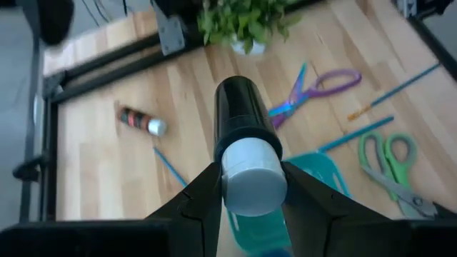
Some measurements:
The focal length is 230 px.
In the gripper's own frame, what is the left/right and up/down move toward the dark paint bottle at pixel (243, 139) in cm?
left: 0.4 cm; up: 1.6 cm
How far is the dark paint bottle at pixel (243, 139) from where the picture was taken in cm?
10.4 cm
